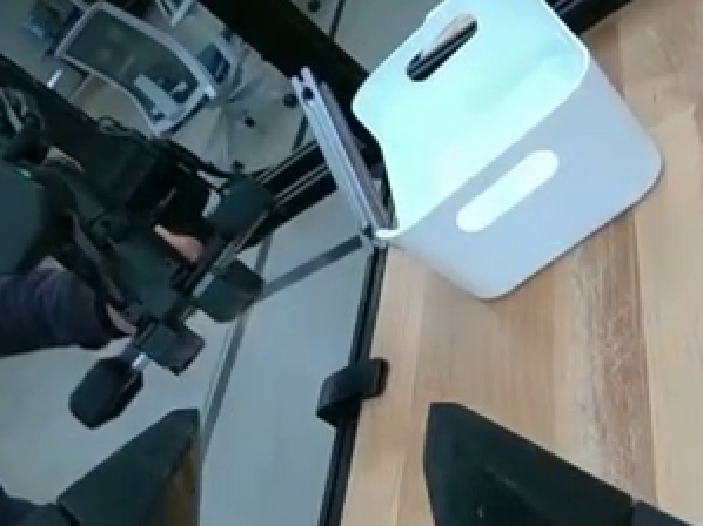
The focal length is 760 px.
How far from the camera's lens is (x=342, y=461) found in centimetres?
47.0

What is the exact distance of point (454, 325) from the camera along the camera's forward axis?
1.537ft

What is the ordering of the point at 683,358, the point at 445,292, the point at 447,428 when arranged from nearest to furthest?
the point at 447,428
the point at 683,358
the point at 445,292

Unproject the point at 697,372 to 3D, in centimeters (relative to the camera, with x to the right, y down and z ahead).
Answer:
(14.2, 4.6, 33.9)

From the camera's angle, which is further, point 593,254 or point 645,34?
point 645,34

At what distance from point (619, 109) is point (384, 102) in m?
0.197

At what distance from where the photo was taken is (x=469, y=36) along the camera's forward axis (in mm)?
546

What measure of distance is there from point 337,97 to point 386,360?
22.9 cm

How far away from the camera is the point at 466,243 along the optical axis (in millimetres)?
419

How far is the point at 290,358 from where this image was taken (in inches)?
90.79

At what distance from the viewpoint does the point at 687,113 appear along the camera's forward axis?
1.419 feet

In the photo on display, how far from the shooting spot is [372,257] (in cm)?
58.6

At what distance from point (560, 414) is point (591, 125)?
0.139 meters

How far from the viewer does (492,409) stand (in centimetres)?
40.7

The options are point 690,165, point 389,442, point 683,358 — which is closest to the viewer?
point 683,358

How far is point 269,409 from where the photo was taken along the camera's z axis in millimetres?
2225

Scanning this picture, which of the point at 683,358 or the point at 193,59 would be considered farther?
the point at 193,59

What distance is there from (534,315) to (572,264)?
34mm

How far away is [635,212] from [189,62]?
3.164m

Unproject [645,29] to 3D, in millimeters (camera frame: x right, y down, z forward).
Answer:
(176, -142, 503)

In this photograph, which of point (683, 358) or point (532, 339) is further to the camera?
point (532, 339)

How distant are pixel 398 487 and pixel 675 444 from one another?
0.151 m

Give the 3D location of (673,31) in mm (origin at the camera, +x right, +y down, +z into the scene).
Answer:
(184, -133, 481)
